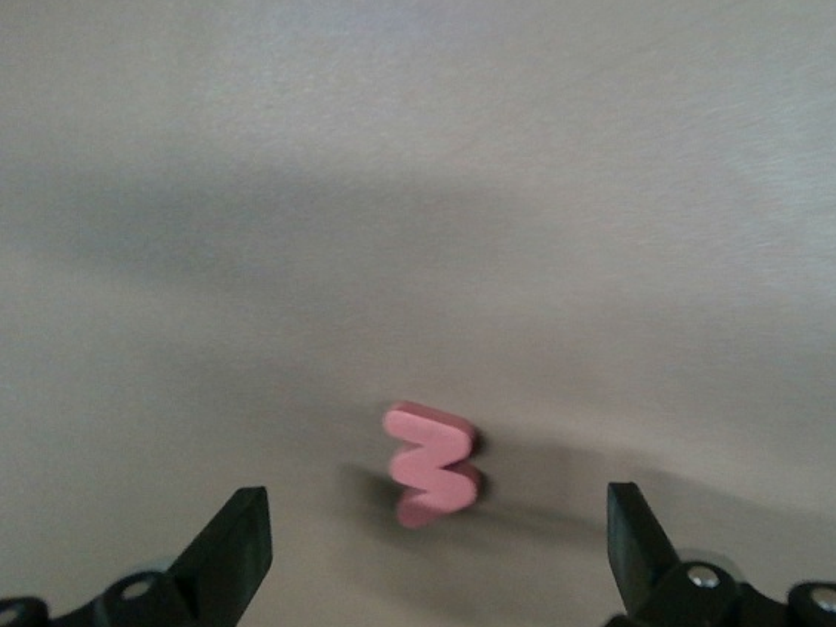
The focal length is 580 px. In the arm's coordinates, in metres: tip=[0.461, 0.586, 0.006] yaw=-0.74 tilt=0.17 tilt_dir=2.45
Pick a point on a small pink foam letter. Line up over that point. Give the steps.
Small pink foam letter: at (430, 466)
Spot straight below the gripper: (439, 492)
Error right in the picture ~ -0.003 m
Error up in the picture ~ 0.008 m
Picture right, in the arm's axes = (cos(yaw), sin(yaw)) = (cos(-0.74), sin(-0.74)) = (0.738, -0.674)
Picture up, in the arm's axes = (-sin(yaw), cos(yaw)) = (0.674, 0.738)
Move = error right * picture right + error up * picture up = -0.003 * (0.738, -0.674) + 0.008 * (0.674, 0.738) = (0.003, 0.008) m
Target = tip + move = (0.461, 0.586) + (0.003, 0.008) = (0.464, 0.594) m
Length of the move = sqrt(0.003**2 + 0.008**2) = 0.009 m
Lined up before moving (within 0.02 m)? 0.009 < 0.02, so yes
